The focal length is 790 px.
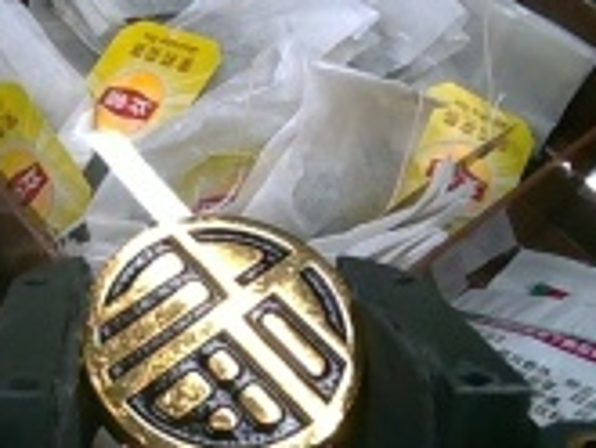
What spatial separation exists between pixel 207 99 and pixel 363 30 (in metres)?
0.041

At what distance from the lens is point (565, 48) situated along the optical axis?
0.183 m

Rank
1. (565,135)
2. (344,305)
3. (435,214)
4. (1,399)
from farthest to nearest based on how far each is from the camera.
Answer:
1. (565,135)
2. (435,214)
3. (344,305)
4. (1,399)

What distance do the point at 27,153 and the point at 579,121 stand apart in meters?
0.121

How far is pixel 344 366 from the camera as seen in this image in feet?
0.285

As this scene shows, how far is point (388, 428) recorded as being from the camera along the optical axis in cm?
8.2

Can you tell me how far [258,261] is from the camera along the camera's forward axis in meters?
0.093

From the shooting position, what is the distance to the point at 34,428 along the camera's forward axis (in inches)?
2.62

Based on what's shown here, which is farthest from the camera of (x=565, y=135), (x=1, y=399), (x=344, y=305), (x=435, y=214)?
(x=565, y=135)

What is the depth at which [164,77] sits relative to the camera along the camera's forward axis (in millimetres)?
158

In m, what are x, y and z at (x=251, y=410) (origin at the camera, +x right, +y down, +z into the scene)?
(-0.005, 0.020, 0.083)

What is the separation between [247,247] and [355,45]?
0.084 metres

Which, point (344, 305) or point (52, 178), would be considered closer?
point (344, 305)

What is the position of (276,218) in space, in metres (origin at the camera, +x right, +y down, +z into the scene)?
(-0.005, -0.001, 0.149)

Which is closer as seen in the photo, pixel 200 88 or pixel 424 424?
pixel 424 424

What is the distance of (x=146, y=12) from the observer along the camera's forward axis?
17.3 cm

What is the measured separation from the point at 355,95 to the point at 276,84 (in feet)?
0.054

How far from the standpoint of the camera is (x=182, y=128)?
138mm

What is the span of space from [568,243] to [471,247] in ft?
0.114

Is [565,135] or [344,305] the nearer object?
[344,305]

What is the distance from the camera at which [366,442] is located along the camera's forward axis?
0.287 ft

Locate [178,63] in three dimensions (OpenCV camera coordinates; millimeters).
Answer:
(-24, -32, 159)

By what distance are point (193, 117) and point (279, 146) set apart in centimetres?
1.9
